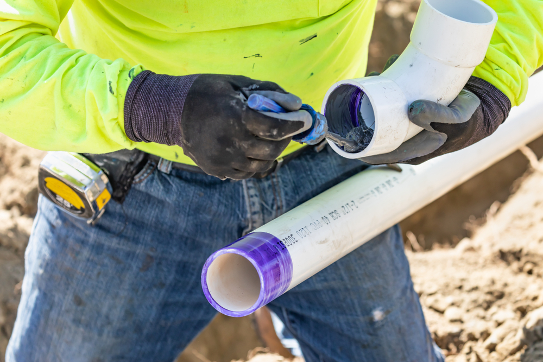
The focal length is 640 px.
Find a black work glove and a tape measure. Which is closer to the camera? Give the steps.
Black work glove: pixel (212, 119), depth ≈ 60.9 cm
Tape measure: pixel (74, 184), depth ≈ 80.4 cm
Comparison: 60.9 < 80.4
Closer to the camera: black work glove
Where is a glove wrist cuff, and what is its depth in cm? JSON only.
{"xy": [156, 107], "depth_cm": 63.0}
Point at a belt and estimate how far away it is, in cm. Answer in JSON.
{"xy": [137, 162], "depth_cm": 82.1}
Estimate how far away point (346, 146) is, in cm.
70.1
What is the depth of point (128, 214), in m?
0.835
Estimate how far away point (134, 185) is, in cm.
82.6
